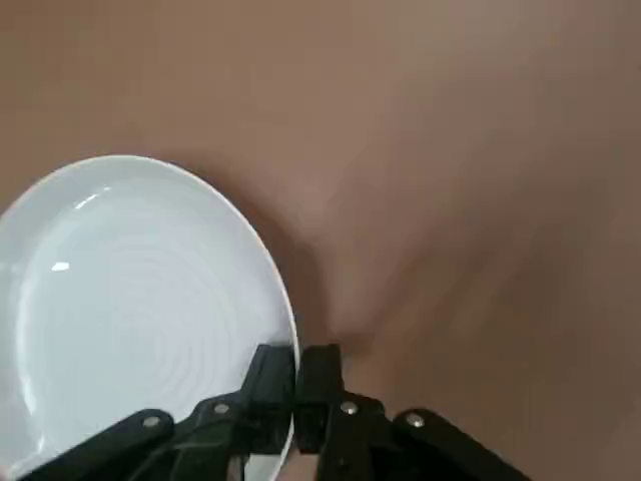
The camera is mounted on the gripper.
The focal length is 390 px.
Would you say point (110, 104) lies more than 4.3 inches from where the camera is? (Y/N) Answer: Y.
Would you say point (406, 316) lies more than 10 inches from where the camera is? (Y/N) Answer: N.
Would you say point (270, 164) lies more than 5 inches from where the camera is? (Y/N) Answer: Y.
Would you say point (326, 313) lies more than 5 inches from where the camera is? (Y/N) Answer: Y.
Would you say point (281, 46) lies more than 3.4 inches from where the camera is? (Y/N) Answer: Y.
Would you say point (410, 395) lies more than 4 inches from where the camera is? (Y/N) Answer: Y.
